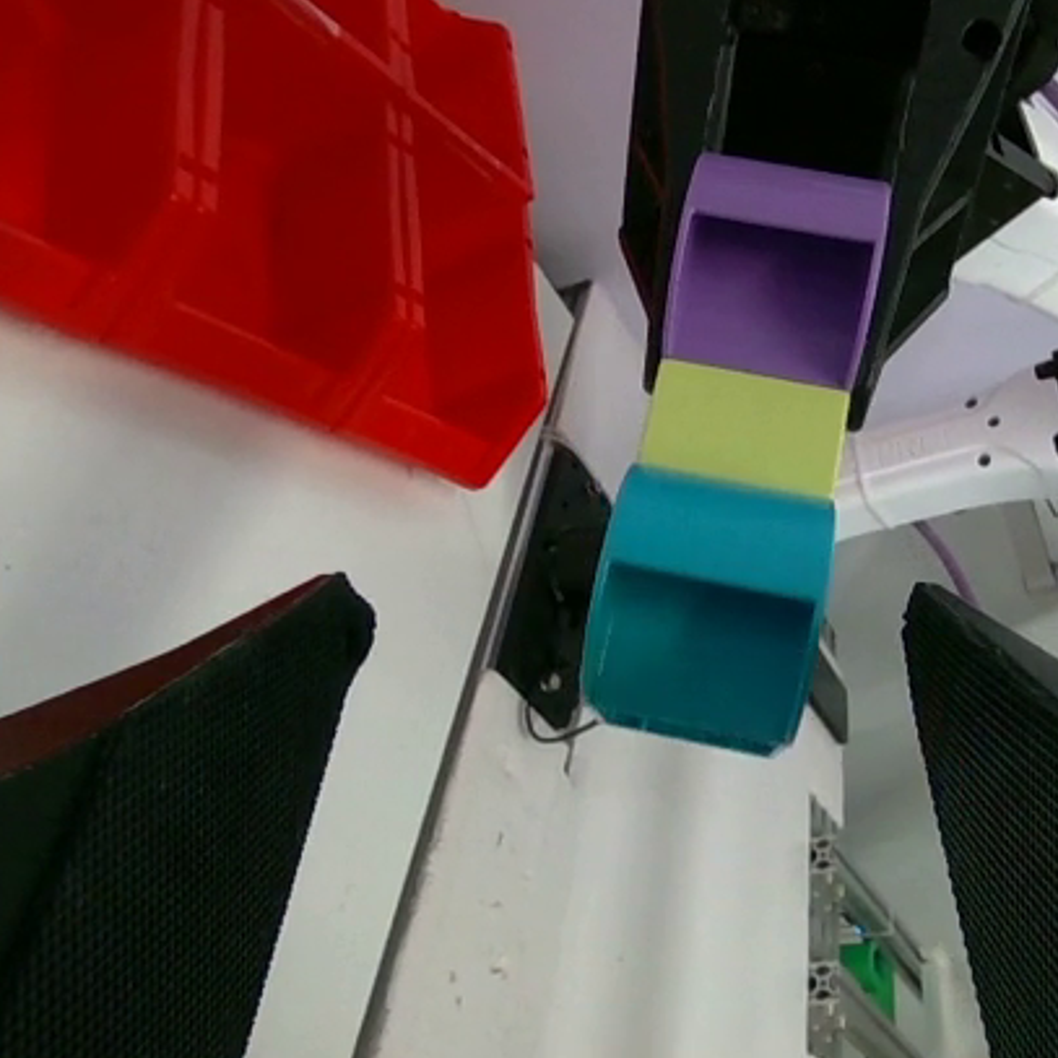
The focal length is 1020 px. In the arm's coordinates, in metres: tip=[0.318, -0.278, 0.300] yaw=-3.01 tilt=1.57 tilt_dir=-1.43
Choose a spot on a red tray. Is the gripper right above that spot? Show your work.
Red tray: pixel (157, 102)
Spot straight below the gripper: (624, 595)
Offset right in the image ≈ -0.026 m
Offset up in the image ≈ 0.275 m
Image right, in the arm's axes = (cos(yaw), sin(yaw)) = (cos(-3.01), sin(-3.01)) = (-0.991, -0.131)
Image up, in the arm's axes = (-sin(yaw), cos(yaw)) = (0.131, -0.991)
Move = offset right × image right + offset up × image up = -0.026 × (-0.991, -0.131) + 0.275 × (0.131, -0.991) = (0.062, -0.269) m
Target = tip + move = (0.318, -0.278) + (0.062, -0.269) = (0.380, -0.547) m
Length of the move = √(0.062² + (-0.269)²) = 0.276 m
Lined up (within 0.02 m)? 0.276 ≥ 0.02, so no
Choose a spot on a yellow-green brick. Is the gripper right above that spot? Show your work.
Yellow-green brick: pixel (723, 427)
Spot straight below the gripper: (624, 595)
Offset right in the image ≈ 0.000 m
Offset up in the image ≈ 0.025 m
Image right, in the arm's axes = (cos(yaw), sin(yaw)) = (cos(-3.01), sin(-3.01)) = (-0.991, -0.131)
Image up, in the arm's axes = (-sin(yaw), cos(yaw)) = (0.131, -0.991)
Move = offset right × image right + offset up × image up = 0.000 × (-0.991, -0.131) + 0.025 × (0.131, -0.991) = (0.003, -0.025) m
Target = tip + move = (0.318, -0.278) + (0.003, -0.025) = (0.321, -0.303) m
Length of the move = √(0.003² + (-0.025)²) = 0.025 m
Lined up (within 0.02 m)? 0.025 ≥ 0.02, so no
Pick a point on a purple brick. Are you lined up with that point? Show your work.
Purple brick: pixel (781, 245)
Spot straight below the gripper: (624, 595)
Offset right in the image ≈ -0.010 m (as if seen from straight overhead; perspective puts the point's pixel right of the landing spot)
Offset up in the image ≈ 0.050 m
Image right, in the arm's axes = (cos(yaw), sin(yaw)) = (cos(-3.01), sin(-3.01)) = (-0.991, -0.131)
Image up, in the arm's axes = (-sin(yaw), cos(yaw)) = (0.131, -0.991)
Move = offset right × image right + offset up × image up = -0.010 × (-0.991, -0.131) + 0.050 × (0.131, -0.991) = (0.016, -0.048) m
Target = tip + move = (0.318, -0.278) + (0.016, -0.048) = (0.334, -0.326) m
Length of the move = √(0.016² + (-0.048)²) = 0.051 m
Lined up (within 0.02 m)? 0.051 ≥ 0.02, so no
